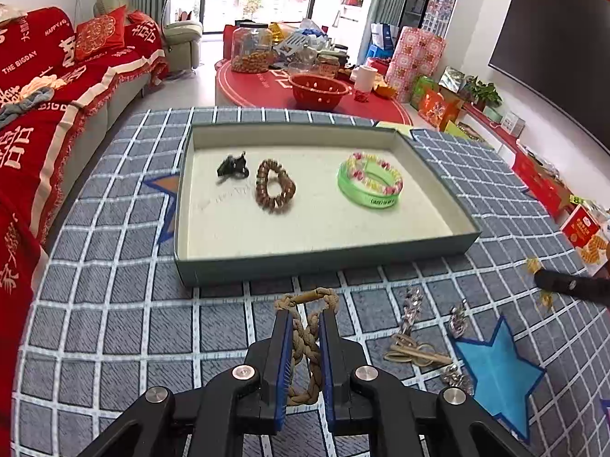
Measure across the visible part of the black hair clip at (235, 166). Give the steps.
Physical size ≈ 3.1 cm
Edges: (217, 170), (246, 164)
Apparent size = √((246 - 217)² + (170 - 164)²) = 30 px
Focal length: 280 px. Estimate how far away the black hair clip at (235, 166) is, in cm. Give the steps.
Distance from the camera = focal length · physical size / apparent size = 280 · 3.1 / 30 = 28.9 cm
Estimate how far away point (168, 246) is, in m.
0.226
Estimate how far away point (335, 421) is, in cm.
6.5
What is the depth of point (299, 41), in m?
1.012
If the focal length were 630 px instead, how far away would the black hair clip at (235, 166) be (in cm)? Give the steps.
Distance from the camera = focal length · physical size / apparent size = 630 · 3.1 / 30 = 65.1 cm
